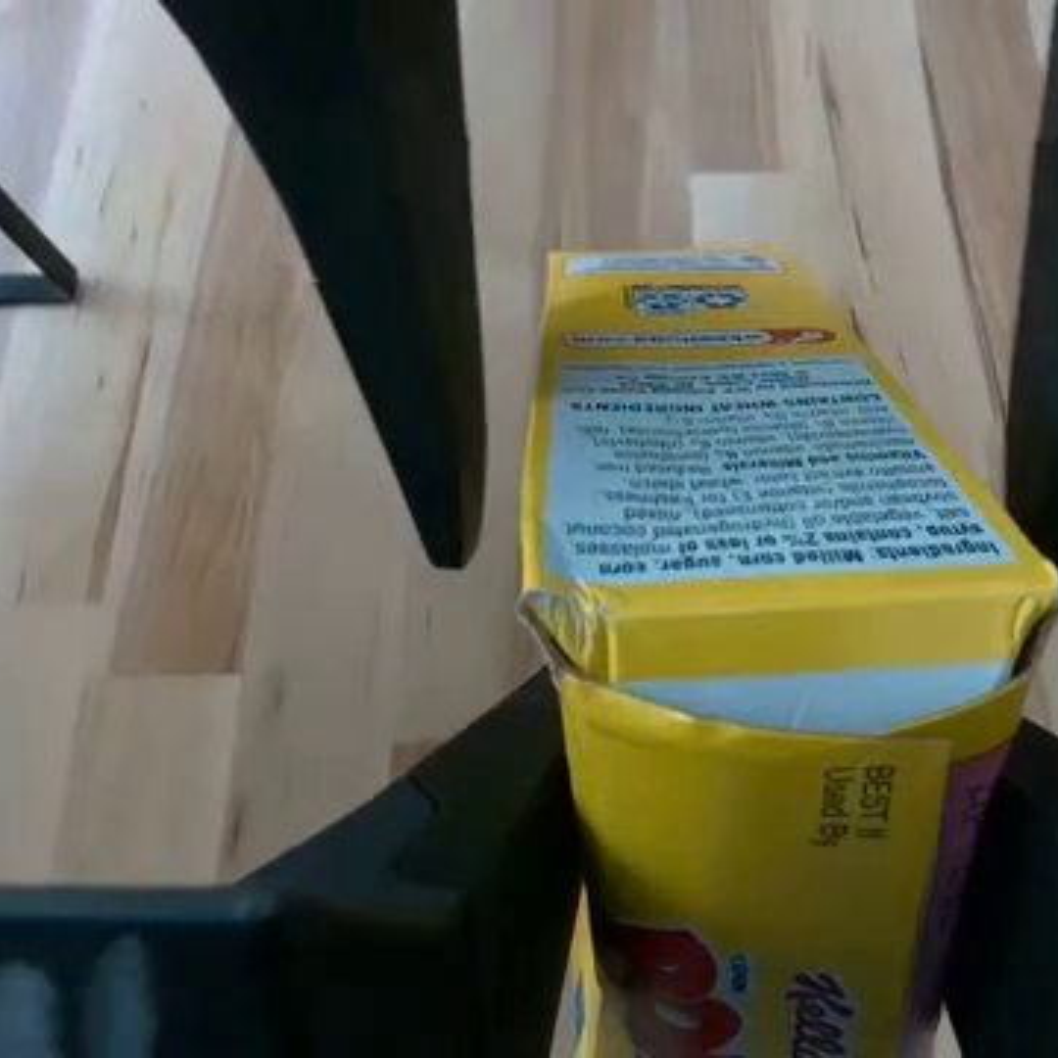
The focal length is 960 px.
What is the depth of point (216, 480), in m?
0.289
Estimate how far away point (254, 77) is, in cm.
8.6
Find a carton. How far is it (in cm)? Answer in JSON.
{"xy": [794, 589], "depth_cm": 6.7}
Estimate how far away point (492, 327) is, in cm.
30.9
